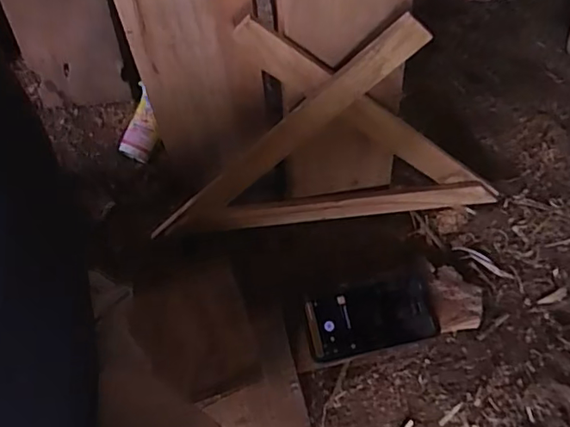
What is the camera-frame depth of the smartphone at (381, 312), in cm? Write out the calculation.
Edges: (307, 332), (432, 301)
True span across the view ≈ 14.5 cm
Span in the image = √((432 - 307)² + (332 - 301)²) = 129 px
Focal length ≈ 540 px
Depth = focal length · true span / span in the image = 540 · 14.5 / 129 = 60.7 cm
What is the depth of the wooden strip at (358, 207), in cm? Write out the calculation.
Edges: (180, 223), (495, 191)
True span across the view ≈ 38.3 cm
Span in the image = √((495 - 180)² + (223 - 191)²) = 317 px
Depth = focal length · true span / span in the image = 540 · 38.3 / 317 = 65.2 cm
